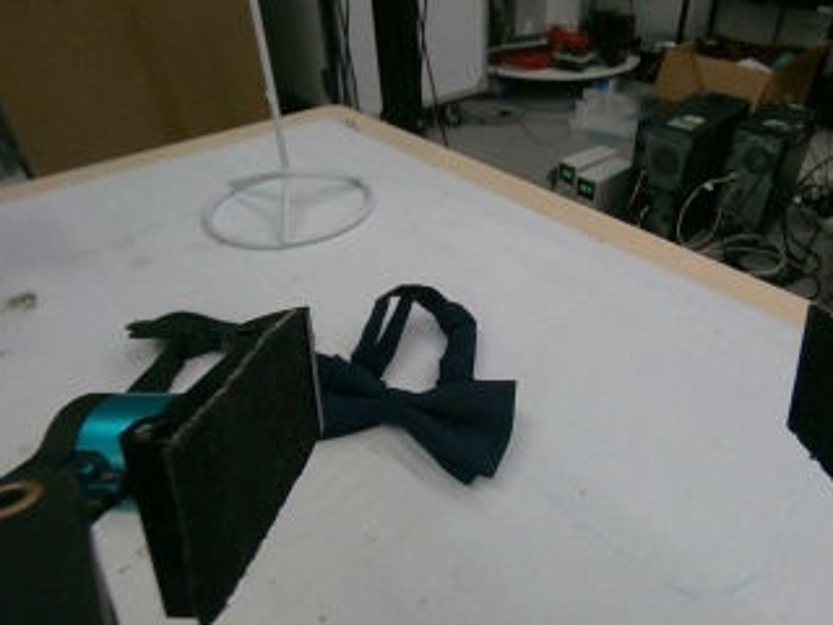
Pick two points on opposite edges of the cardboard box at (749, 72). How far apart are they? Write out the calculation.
True span ≈ 60.8 cm
Endpoints: (659, 74), (815, 71)
Span in pixels = √((815 − 659)² + (74 − 71)²) = 156 px
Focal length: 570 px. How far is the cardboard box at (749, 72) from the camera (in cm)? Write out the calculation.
Depth = focal length × true span ÷ span in pixels = 570 × 60.8 ÷ 156 = 222.2 cm
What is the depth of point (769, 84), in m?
2.111
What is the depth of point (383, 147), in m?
0.583
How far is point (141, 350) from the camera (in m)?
0.333
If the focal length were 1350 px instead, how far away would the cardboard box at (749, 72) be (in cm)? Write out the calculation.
Depth = focal length × true span ÷ span in pixels = 1350 × 60.8 ÷ 156 = 526.2 cm
